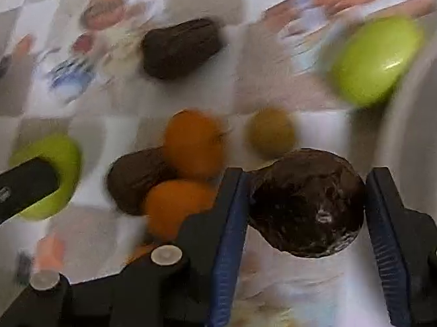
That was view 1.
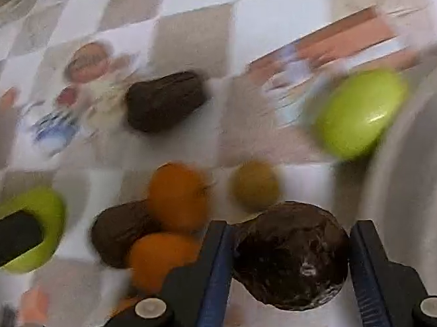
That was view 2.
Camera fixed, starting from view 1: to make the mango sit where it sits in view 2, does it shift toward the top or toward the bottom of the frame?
toward the bottom

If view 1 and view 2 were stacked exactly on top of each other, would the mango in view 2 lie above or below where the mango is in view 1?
below

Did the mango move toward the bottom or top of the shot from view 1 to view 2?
bottom

